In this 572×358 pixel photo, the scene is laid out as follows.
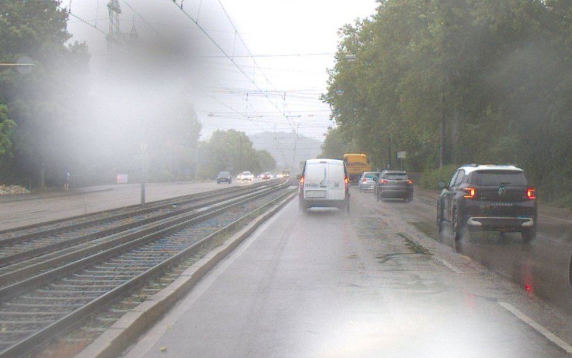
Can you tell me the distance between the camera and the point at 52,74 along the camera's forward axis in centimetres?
7262

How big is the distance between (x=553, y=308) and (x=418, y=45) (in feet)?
168

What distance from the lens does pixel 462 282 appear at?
1261 cm

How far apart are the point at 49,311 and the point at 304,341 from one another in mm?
4500

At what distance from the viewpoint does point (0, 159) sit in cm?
7008

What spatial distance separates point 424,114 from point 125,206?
1450 inches

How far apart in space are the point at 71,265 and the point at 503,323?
345 inches

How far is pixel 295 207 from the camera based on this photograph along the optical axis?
3097 centimetres

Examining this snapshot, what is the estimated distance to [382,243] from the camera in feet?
61.0

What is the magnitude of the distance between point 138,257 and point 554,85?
23.5m

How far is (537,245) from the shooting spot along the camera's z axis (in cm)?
1940

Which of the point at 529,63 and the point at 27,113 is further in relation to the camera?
the point at 27,113

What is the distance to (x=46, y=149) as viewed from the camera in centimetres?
7188

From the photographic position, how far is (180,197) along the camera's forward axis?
5302 cm

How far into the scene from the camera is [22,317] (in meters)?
11.1

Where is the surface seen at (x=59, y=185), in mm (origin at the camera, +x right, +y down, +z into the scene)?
(-18476, 542, 78320)

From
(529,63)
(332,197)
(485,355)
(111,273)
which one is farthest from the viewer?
(529,63)

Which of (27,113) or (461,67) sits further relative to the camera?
(27,113)

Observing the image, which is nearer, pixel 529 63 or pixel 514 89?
pixel 529 63

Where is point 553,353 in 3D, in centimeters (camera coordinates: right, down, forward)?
(221, 138, 765)

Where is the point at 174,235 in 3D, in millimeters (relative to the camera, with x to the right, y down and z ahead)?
(-2834, 1371, 24255)

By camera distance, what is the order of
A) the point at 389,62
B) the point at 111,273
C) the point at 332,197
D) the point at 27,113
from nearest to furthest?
the point at 111,273
the point at 332,197
the point at 27,113
the point at 389,62

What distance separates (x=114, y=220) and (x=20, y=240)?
27.9 feet
